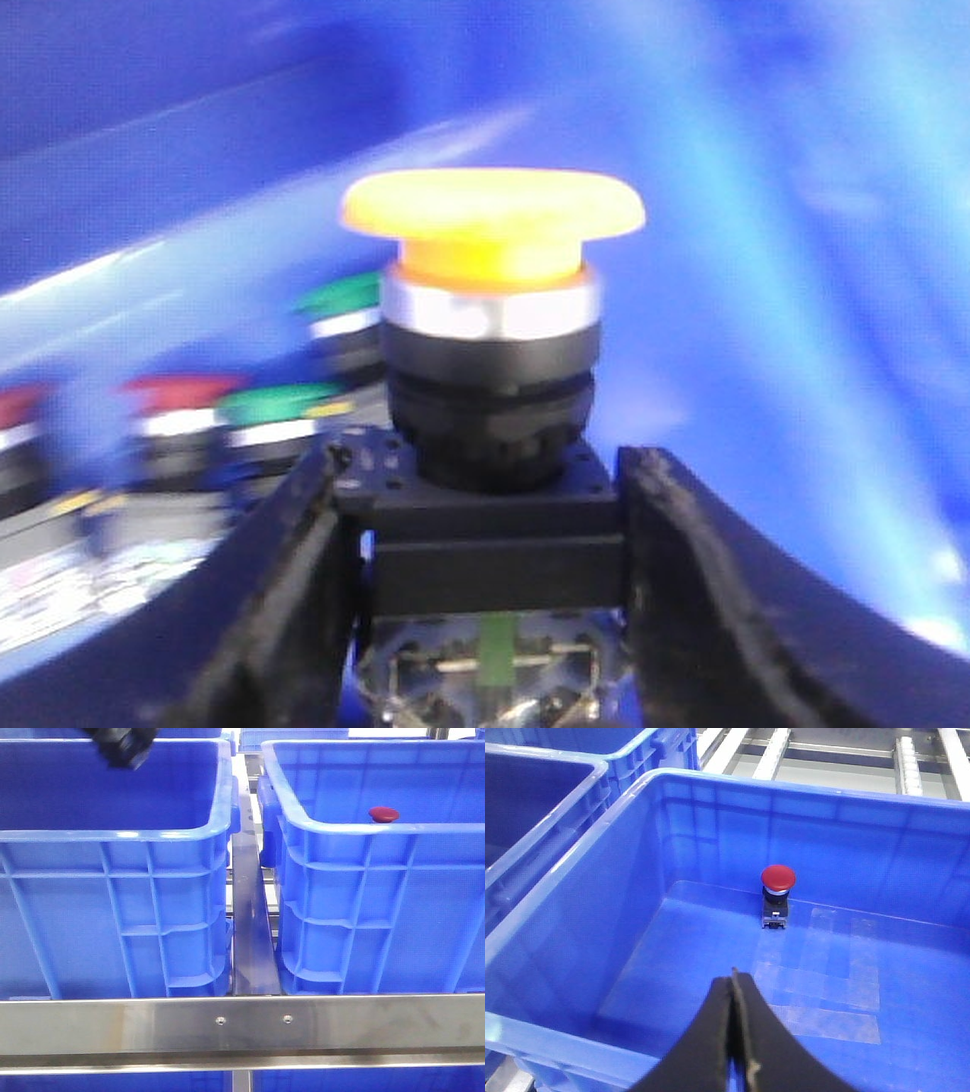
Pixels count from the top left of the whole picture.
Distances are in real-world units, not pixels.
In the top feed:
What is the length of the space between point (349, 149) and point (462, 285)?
0.251 m

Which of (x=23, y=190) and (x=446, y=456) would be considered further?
(x=23, y=190)

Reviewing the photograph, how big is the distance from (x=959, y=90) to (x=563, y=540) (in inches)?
15.82

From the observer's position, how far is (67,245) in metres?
0.310

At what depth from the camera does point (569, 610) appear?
107 millimetres

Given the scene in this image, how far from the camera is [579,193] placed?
0.326 ft

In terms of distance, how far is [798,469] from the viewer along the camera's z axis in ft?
0.579

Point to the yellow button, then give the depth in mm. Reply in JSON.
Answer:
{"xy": [495, 210], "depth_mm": 96}

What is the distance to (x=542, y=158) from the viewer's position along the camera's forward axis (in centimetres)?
22.1

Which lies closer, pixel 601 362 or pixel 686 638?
pixel 686 638

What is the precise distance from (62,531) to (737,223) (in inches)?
8.94

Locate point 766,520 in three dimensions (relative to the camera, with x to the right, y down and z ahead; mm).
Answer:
(65, 36, 196)

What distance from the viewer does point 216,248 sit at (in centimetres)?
31.9

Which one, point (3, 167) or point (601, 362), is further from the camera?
point (3, 167)

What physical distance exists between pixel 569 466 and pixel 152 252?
9.91 inches

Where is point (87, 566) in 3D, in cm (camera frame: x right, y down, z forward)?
(-12.8, 6.5, 27.3)

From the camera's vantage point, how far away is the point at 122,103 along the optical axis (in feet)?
1.006

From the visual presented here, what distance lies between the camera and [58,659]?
67 mm
